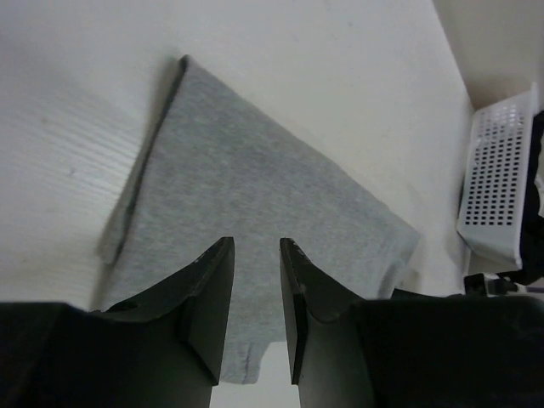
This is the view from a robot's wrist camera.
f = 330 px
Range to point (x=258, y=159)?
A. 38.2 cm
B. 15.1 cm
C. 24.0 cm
C.
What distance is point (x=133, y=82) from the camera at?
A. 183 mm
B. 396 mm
A.
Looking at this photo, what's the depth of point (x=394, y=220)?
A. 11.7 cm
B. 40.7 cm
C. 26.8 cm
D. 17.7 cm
B.
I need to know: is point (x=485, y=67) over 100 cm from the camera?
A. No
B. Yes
A.
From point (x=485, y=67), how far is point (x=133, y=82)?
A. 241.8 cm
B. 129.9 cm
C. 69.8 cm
C.
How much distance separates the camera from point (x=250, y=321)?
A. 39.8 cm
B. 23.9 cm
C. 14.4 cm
B.
